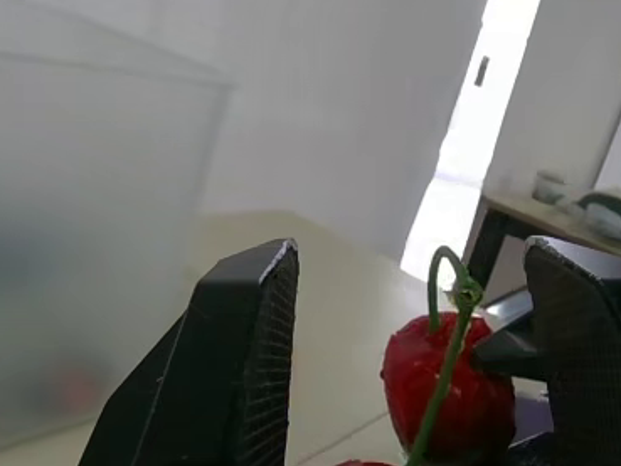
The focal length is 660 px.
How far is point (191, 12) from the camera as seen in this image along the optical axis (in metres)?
0.833

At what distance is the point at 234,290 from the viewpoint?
2.91 inches

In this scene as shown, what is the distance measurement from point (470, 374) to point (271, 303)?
0.156ft

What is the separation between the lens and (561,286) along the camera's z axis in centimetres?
8.3

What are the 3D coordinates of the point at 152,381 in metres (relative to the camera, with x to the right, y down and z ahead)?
(-0.015, 0.014, 0.065)

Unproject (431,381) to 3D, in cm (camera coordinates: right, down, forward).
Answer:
(2.0, 2.4, 10.7)

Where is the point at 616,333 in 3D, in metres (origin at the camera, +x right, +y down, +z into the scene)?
(0.031, 0.010, 0.066)

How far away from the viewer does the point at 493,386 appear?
0.358 feet

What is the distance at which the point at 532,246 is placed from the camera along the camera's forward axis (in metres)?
0.093

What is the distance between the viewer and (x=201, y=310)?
0.071 m

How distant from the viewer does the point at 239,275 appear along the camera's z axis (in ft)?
0.252

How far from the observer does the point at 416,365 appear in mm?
109

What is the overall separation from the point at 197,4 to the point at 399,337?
0.799m

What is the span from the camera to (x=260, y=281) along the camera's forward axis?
0.075 m
